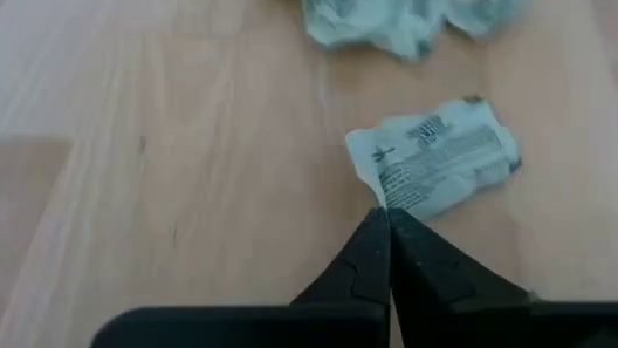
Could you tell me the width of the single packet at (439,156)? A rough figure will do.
Approx. 0.03 metres
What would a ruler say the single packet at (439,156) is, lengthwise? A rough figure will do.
Approx. 0.05 metres
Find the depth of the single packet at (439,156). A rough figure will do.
Approx. 0.12 metres
